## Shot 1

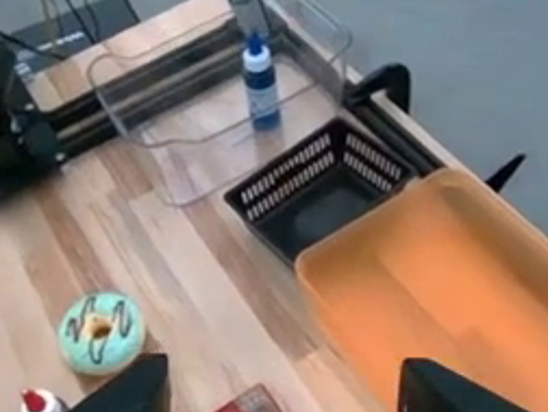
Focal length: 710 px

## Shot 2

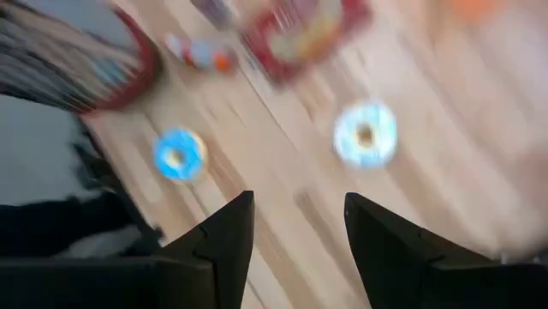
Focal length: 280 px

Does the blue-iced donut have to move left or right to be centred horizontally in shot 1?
right
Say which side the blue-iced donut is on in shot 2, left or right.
right
